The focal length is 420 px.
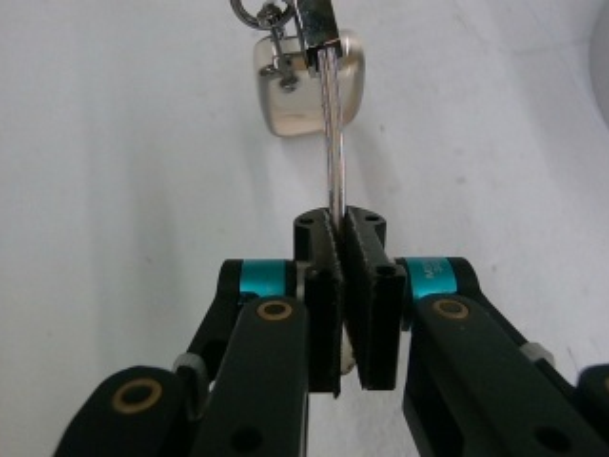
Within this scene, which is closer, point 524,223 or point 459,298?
point 459,298

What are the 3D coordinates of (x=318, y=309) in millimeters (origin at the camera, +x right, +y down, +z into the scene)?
(3, 15, 76)

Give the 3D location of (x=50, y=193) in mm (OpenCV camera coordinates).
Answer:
(-121, -17, 193)

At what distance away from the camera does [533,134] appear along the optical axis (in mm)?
202

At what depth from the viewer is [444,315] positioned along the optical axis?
6.6 cm

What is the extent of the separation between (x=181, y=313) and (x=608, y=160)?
20.9cm

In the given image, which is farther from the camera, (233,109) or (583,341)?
(233,109)

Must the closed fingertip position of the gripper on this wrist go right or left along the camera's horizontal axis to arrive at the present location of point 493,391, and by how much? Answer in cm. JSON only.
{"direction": "right", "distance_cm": 1.8}

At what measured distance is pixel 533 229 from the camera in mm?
188

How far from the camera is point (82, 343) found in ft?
0.57

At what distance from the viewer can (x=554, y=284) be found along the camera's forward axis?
181 mm

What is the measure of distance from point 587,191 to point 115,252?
218mm

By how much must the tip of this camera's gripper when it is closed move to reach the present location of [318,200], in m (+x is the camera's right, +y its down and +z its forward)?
(0.001, -0.019, 0.079)

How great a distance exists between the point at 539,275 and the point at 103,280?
19.1 cm

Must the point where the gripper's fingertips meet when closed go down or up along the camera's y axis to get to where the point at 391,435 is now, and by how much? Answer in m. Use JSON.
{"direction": "down", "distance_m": 0.075}

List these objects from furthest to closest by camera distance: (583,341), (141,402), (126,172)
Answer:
(126,172), (583,341), (141,402)

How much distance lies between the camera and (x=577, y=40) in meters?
0.22

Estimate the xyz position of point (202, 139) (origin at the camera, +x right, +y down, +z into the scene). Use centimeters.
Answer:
(-5.0, -4.3, 20.1)

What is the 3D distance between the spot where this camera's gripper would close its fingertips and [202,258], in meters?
0.09

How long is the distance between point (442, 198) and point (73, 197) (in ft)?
0.57

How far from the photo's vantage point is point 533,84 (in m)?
0.21

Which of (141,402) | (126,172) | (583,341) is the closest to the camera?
(141,402)

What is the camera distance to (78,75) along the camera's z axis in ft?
0.70

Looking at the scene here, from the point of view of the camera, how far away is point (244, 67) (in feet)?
0.70

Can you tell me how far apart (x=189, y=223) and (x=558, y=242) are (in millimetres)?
166

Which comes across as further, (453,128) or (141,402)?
(453,128)

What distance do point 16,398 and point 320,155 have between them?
6.60 inches
